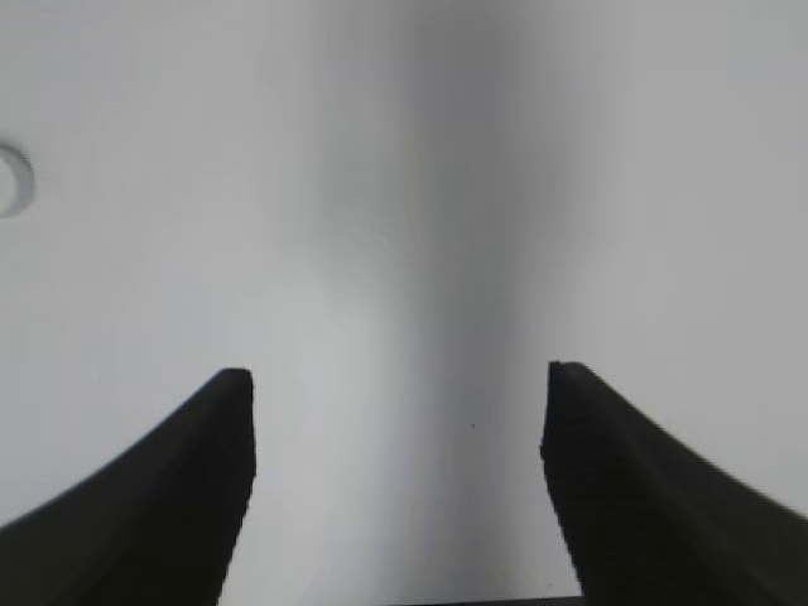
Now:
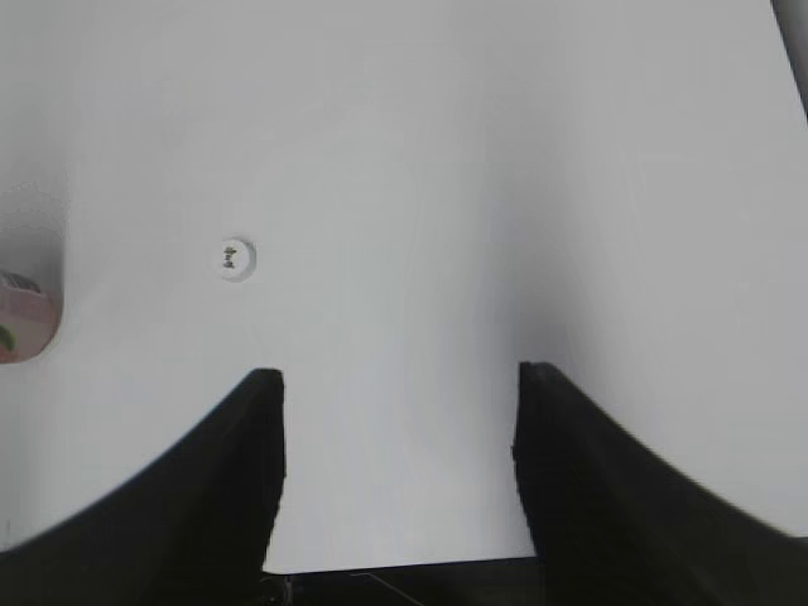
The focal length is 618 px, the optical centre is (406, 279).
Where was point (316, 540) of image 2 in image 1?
hidden
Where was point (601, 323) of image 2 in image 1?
[578, 309]
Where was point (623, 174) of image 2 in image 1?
[653, 69]
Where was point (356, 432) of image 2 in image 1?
hidden
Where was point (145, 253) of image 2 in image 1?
out of view
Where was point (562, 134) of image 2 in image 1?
out of view
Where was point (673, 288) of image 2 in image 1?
[690, 263]
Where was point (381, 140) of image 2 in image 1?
out of view
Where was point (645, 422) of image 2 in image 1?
hidden
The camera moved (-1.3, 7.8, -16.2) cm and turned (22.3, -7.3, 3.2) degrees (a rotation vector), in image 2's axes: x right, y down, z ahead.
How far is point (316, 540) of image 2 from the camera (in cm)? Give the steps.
Same point in image 1: hidden, so can't triangulate
Depth by eye: about 38.4 cm
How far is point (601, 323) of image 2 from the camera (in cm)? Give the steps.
Same point in image 1: (578, 309)
Lens distortion: small
Without the rotation = (578, 309) rotated by (-22.3, 7.3, -3.2) degrees = (699, 562)
Parallax in y = 562 - 323 = 239 px
Pixels from centre = 562 - 279 = 283 px
Depth = (focal length * move down - pixels from centre * move ahead) / parallax = (618 * 7.8 - 283 * (-16.2)) / 239 = (4820.4 - (-4584.6)) / 239 = 9405 / 239 = 39.4 cm
